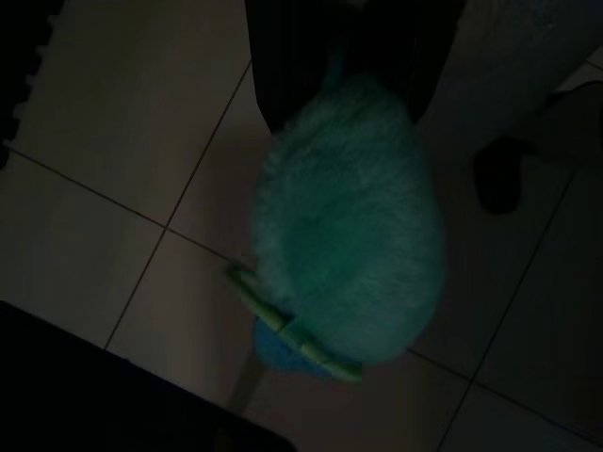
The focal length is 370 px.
Find out if the fluffy teal pompom at (343,227) is farther than 17 cm from the camera
Return JSON.
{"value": false}
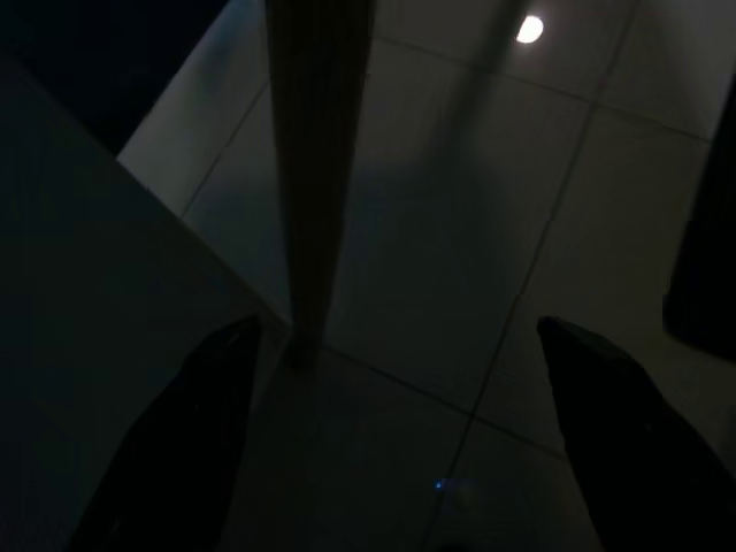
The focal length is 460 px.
Find out if point (130,142) is farther than 36 cm from the camera
Return JSON.
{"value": true}
